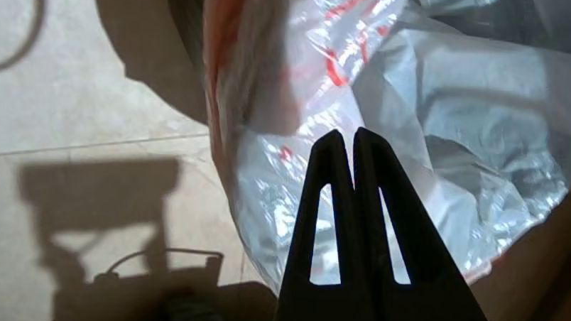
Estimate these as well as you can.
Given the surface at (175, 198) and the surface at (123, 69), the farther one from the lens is the surface at (175, 198).
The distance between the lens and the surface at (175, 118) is 47 centimeters.
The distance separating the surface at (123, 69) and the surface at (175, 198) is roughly 16 centimeters.
